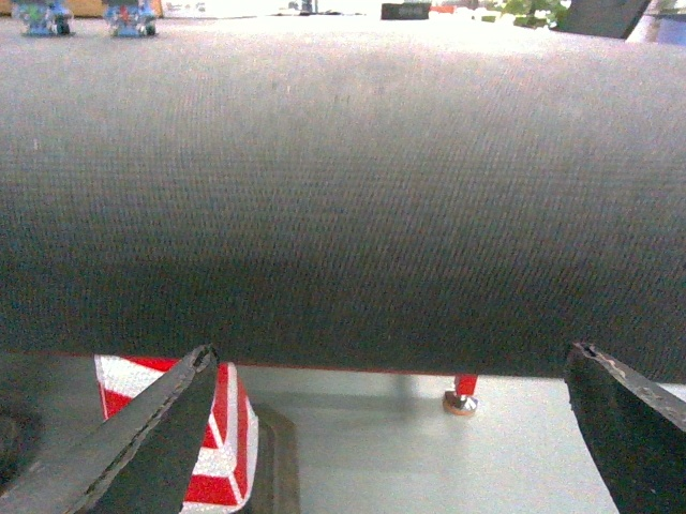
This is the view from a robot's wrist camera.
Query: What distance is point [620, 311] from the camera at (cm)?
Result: 12.6 centimetres.
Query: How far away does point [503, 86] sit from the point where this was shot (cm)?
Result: 19.3 centimetres.
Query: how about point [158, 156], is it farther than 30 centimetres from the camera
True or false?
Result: False.
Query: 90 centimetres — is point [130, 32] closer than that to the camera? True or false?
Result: True.
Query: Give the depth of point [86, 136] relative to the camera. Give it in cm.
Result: 13.9 centimetres.
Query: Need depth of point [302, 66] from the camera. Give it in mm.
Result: 217 millimetres.
